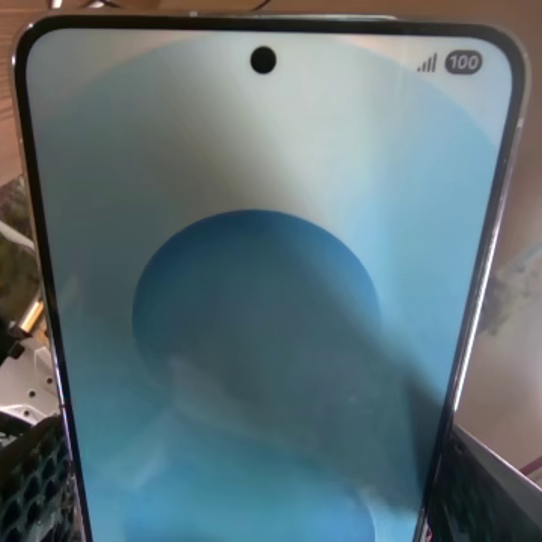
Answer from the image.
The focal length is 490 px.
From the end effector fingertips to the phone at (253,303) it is 3.4 cm.
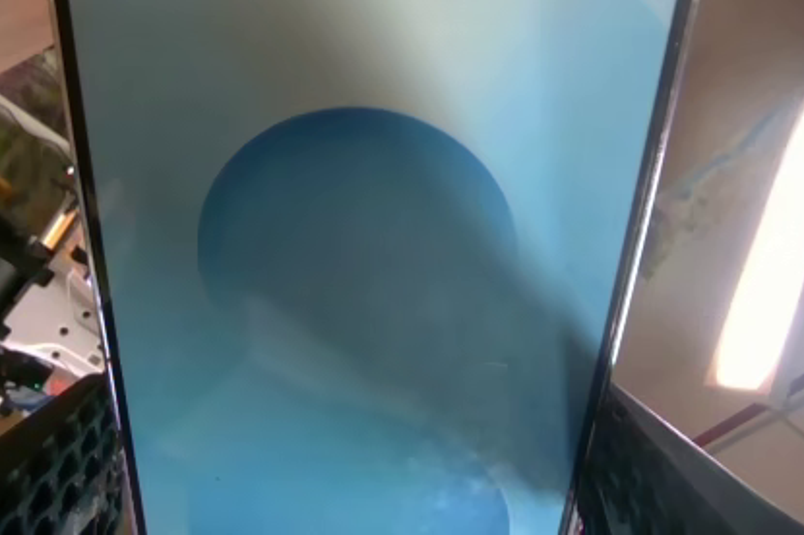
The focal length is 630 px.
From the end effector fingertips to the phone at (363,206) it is 3.6 cm.
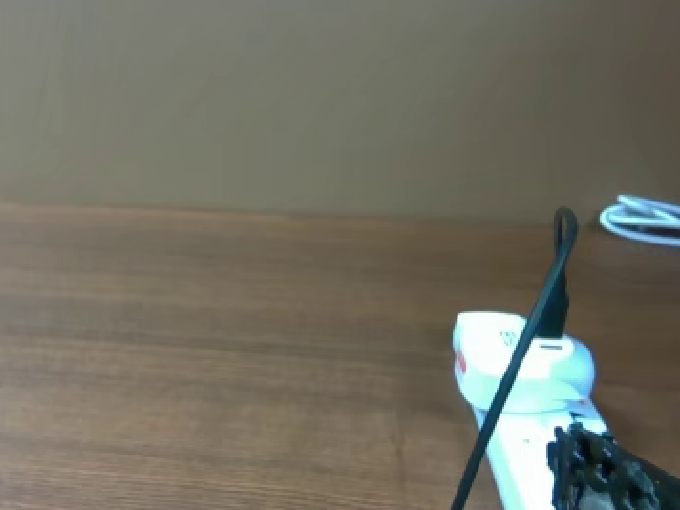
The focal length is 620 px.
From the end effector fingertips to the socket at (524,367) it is 27.7 cm.
